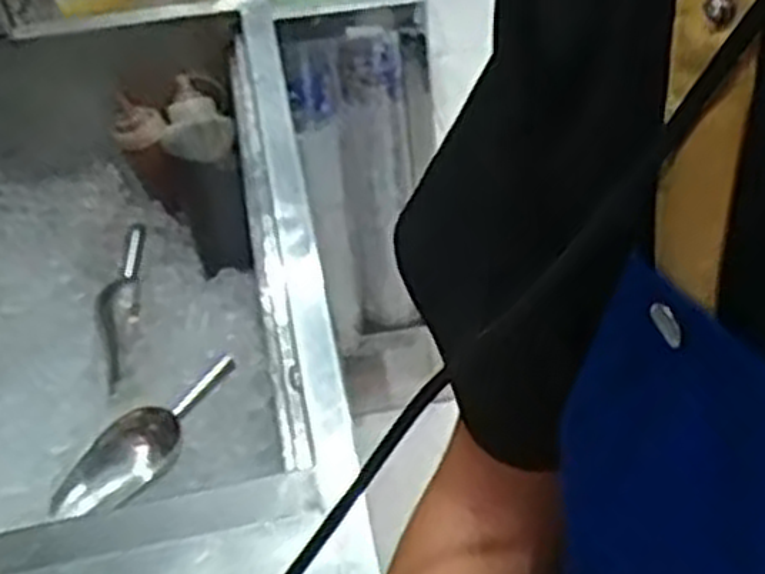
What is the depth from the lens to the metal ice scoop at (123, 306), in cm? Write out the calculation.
Edge pixels: (129, 226), (113, 394)
True size across the line of sight ≈ 19.9 cm
Size in the image = √((129 − 113)² + (394 − 226)²) = 169 px
Focal length ≈ 1020 px
Distance = focal length × true size ÷ size in the image = 1020 × 19.9 ÷ 169 = 120.1 cm
